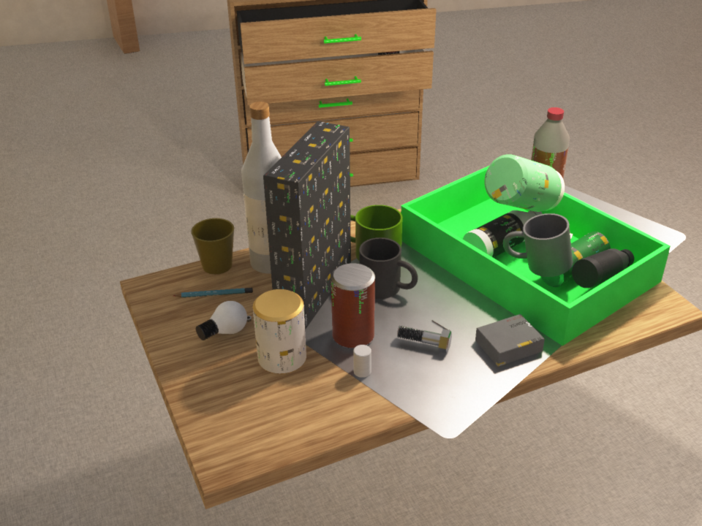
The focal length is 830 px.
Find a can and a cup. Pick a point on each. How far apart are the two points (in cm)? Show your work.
Can: at (280, 331), depth: about 118.9 cm
Cup: at (214, 250), depth: about 141.0 cm
Gap in the image plane: about 17.7 cm
Depth gap = 141.0 - 118.9 = 22.1 cm
Distance = sqrt(gap in the image plane^2 + depth gap^2) = sqrt(17.7^2 + 22.1^2) = 28.3 cm
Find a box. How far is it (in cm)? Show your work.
Location: (310, 214)
Edge pixels: (306, 133), (308, 325)
Span in the image = sqrt((308 - 306)^2 + (325 - 133)^2) = 192 px
Physical span: about 30.4 cm
Distance from the camera = focal length * physical span / span in the image = 830 * 30.4 / 192 = 131.4 cm
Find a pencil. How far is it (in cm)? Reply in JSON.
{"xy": [214, 292], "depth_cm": 139.5}
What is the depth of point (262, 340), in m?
1.209
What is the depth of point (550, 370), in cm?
124.4
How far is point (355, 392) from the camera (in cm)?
121.0
